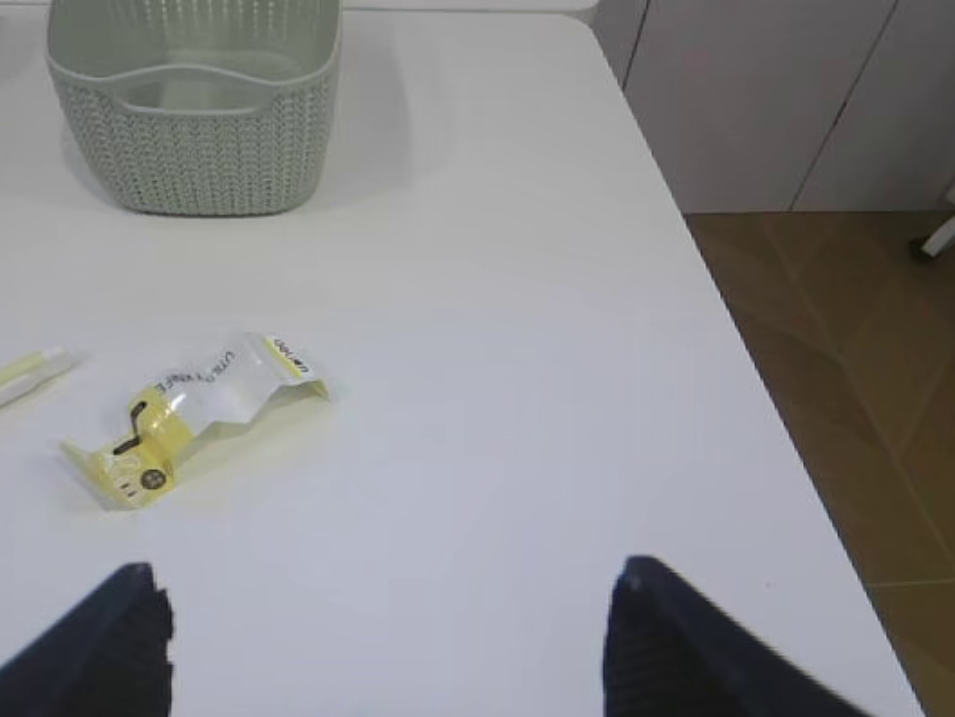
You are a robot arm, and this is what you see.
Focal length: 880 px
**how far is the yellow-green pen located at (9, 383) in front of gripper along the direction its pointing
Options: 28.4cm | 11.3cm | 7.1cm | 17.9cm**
28.4cm

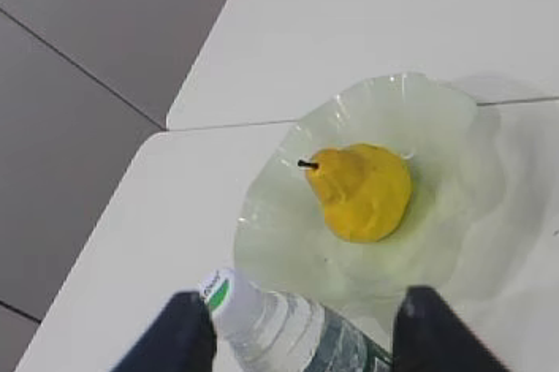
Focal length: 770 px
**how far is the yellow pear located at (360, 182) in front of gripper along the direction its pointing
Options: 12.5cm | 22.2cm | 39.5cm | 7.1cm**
39.5cm

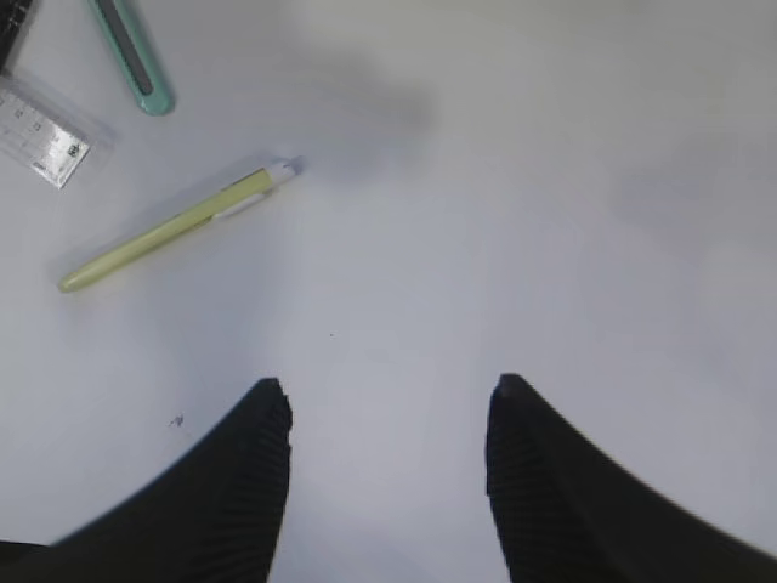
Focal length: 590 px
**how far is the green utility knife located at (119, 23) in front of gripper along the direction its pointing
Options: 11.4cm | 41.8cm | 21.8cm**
21.8cm

